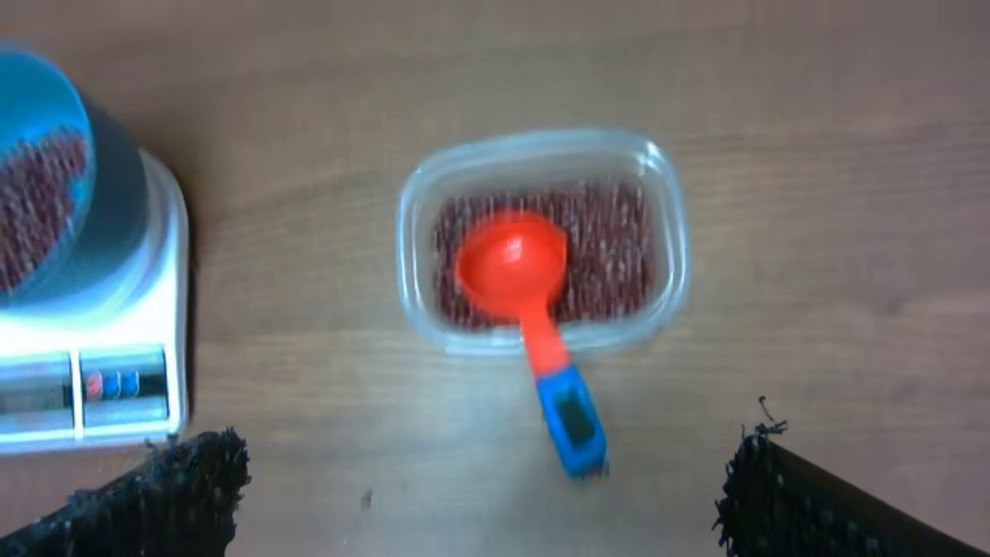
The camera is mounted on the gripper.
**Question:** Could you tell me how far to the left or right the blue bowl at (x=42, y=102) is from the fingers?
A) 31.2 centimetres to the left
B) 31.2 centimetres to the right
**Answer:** A) 31.2 centimetres to the left

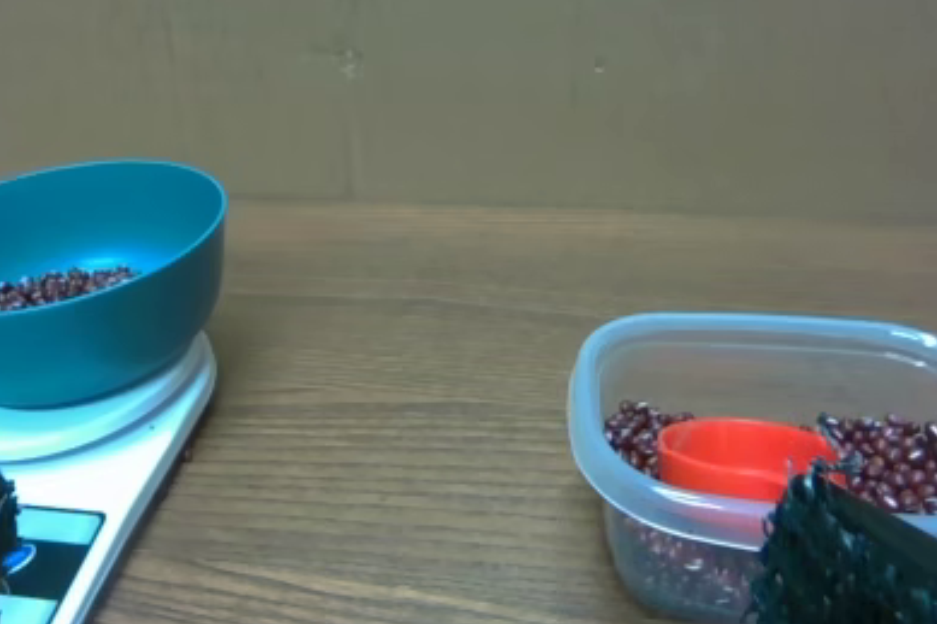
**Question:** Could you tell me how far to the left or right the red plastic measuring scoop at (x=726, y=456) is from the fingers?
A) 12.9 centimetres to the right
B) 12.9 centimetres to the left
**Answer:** A) 12.9 centimetres to the right

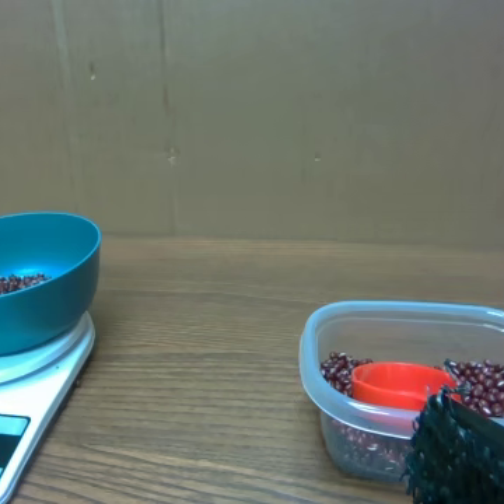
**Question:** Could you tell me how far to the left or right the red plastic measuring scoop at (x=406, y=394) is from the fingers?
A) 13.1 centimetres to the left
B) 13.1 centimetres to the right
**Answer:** B) 13.1 centimetres to the right

